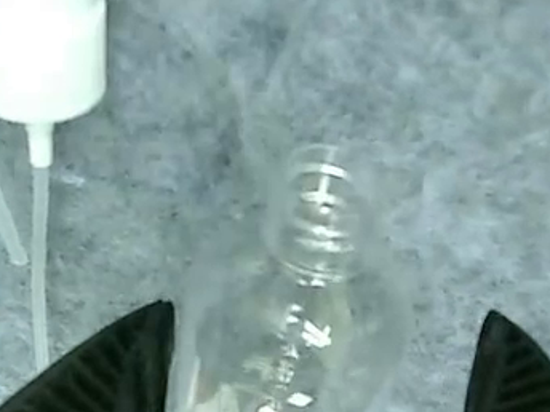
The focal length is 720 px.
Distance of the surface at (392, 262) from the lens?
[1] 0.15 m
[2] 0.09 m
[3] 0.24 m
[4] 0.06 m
[1] 0.15 m
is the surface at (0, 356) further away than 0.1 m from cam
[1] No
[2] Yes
[2] Yes
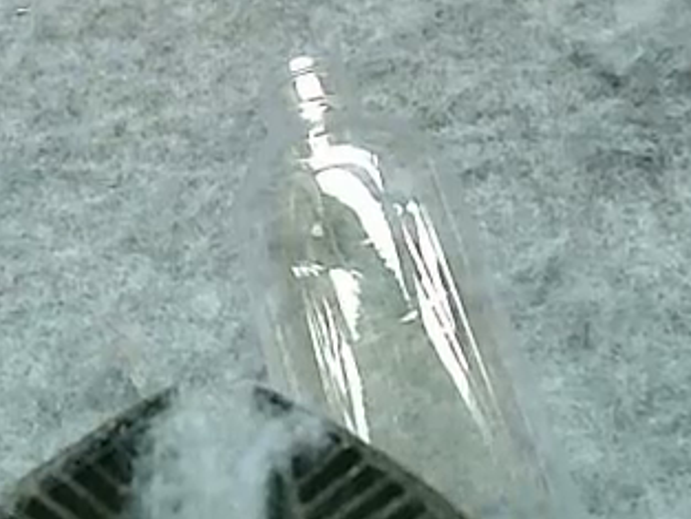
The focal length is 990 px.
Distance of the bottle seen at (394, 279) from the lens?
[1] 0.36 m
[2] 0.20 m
[2] 0.20 m
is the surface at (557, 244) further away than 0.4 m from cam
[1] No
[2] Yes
[1] No
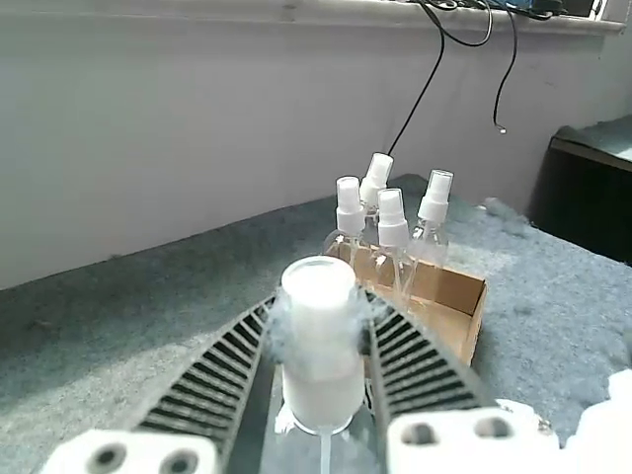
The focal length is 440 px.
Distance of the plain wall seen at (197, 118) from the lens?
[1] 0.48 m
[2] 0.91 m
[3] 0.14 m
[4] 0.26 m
[1] 0.48 m
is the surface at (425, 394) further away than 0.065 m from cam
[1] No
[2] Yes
[2] Yes
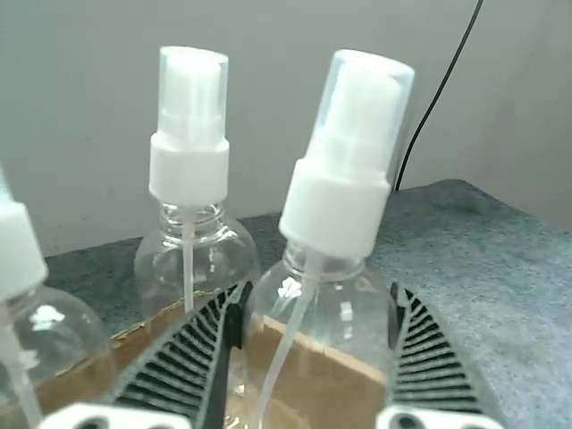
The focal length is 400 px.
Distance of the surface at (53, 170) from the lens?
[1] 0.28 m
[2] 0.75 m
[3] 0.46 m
[1] 0.28 m
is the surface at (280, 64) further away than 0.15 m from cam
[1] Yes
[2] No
[1] Yes
